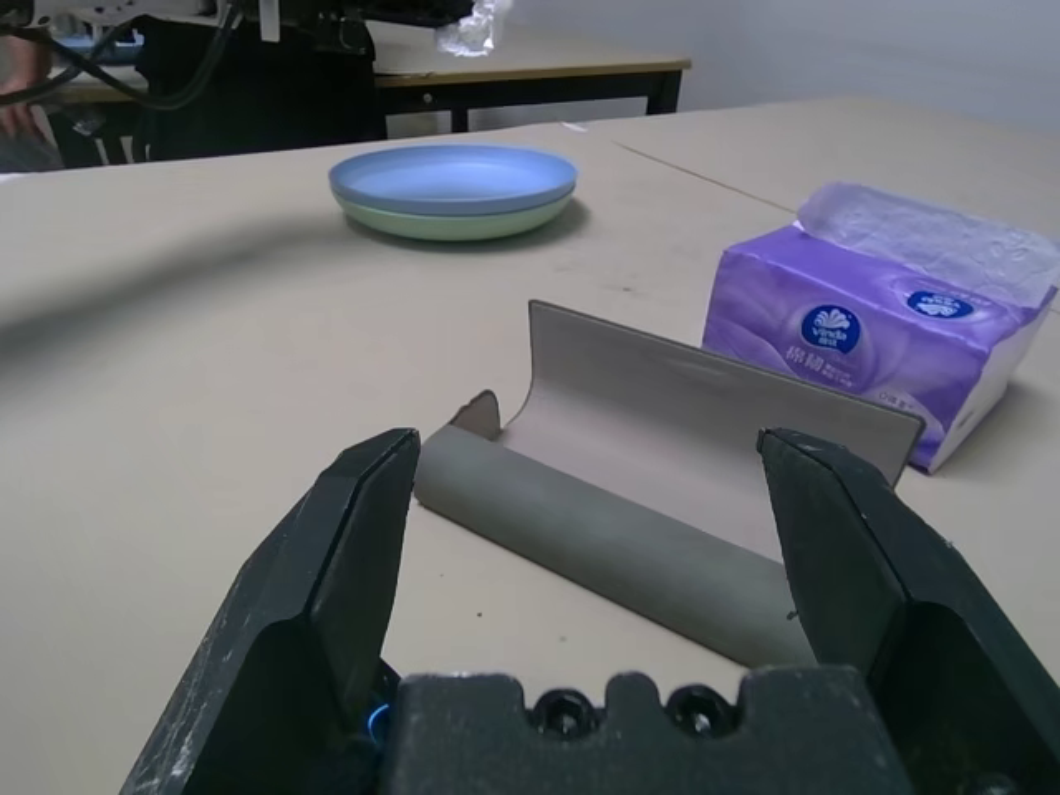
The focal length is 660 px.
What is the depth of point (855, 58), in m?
1.340
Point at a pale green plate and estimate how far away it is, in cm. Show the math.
Location: (448, 226)
Edges: (353, 219), (557, 216)
Apparent size = √((557 - 353)² + (219 - 216)²) = 204 px
Physical size ≈ 14.7 cm
Distance from the camera = focal length × physical size / apparent size = 660 × 14.7 / 204 = 47.6 cm
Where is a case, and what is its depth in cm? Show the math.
Location: (663, 481)
Edges: (598, 594), (712, 356)
Apparent size = √((712 - 598)² + (594 - 356)²) = 264 px
Physical size ≈ 9.6 cm
Distance from the camera = focal length × physical size / apparent size = 660 × 9.6 / 264 = 24.0 cm
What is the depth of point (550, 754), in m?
0.057
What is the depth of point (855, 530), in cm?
9.0
